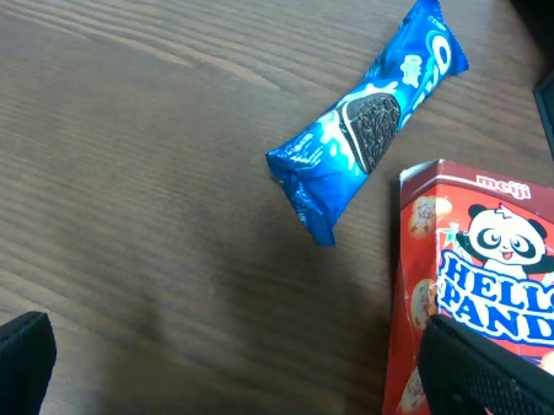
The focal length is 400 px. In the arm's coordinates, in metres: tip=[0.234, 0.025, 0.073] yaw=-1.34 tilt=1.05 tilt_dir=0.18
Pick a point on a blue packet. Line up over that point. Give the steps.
Blue packet: pixel (322, 163)
Going straight down, the gripper lands at: (209, 388)
Gap right in the image ~ 0.046 m
Gap up in the image ~ 0.090 m
Image right, in the arm's axes = (cos(yaw), sin(yaw)) = (cos(-1.34), sin(-1.34)) = (0.229, -0.973)
Image up, in the arm's axes = (-sin(yaw), cos(yaw)) = (0.973, 0.229)
Move = gap right * image right + gap up * image up = 0.046 * (0.229, -0.973) + 0.090 * (0.973, 0.229) = (0.098, -0.024) m
Target = tip + move = (0.234, 0.025) + (0.098, -0.024) = (0.332, 0.001) m
Distance to move = sqrt(0.098**2 + (-0.024)**2) = 0.101 m
Already lined up (within 0.02 m)? 0.101 >= 0.02, so no
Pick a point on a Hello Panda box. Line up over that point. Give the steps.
Hello Panda box: pixel (489, 271)
Going straight down, the gripper lands at: (209, 388)
Gap right in the image ~ 0.107 m
Gap up in the image ~ 0.039 m
Image right, in the arm's axes = (cos(yaw), sin(yaw)) = (cos(-1.34), sin(-1.34)) = (0.229, -0.973)
Image up, in the arm's axes = (-sin(yaw), cos(yaw)) = (0.973, 0.229)
Move = gap right * image right + gap up * image up = 0.107 * (0.229, -0.973) + 0.039 * (0.973, 0.229) = (0.062, -0.095) m
Target = tip + move = (0.234, 0.025) + (0.062, -0.095) = (0.296, -0.070) m
Distance to move = sqrt(0.062**2 + (-0.095)**2) = 0.113 m
Already lined up (within 0.02 m)? 0.113 >= 0.02, so no
